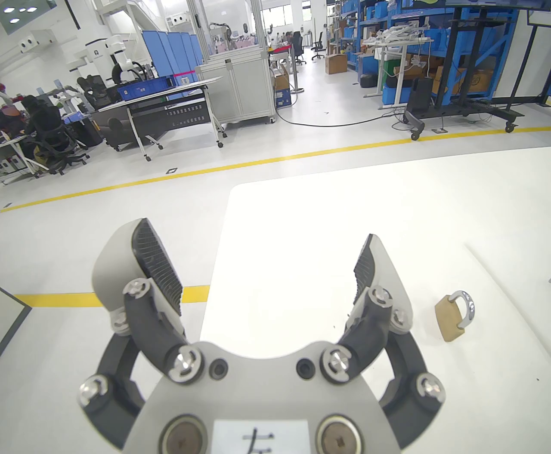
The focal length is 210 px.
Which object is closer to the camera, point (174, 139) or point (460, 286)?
point (460, 286)

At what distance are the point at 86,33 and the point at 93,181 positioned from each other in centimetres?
399.4

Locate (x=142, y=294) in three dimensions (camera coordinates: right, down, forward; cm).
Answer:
(-4.9, 2.6, 7.9)

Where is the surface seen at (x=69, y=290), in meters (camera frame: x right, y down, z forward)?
(-1.457, 0.462, 1.422)

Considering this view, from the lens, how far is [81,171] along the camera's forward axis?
3.172 metres

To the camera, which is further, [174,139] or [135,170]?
[174,139]

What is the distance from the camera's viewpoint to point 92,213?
84.34 inches

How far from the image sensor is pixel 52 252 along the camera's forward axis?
1793 mm

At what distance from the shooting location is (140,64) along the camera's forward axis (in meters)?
2.965

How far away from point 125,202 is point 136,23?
15.468 ft

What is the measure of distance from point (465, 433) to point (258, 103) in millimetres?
3470

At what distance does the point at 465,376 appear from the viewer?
20.3 centimetres

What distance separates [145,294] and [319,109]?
3.645m

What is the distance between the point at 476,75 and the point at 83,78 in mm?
5454

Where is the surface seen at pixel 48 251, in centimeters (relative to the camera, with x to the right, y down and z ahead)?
(-208.2, 22.5, 181.6)

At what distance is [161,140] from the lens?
11.374 feet

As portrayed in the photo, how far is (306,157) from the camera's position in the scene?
215.9 centimetres

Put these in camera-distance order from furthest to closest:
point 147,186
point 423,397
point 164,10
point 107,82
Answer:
point 164,10 → point 107,82 → point 147,186 → point 423,397

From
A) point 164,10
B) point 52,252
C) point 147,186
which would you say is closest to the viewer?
point 52,252

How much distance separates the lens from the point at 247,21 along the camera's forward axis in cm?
266.6

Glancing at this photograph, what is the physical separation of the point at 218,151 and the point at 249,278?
2.646 meters

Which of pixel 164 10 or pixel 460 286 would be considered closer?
pixel 460 286

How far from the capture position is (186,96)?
261.1cm
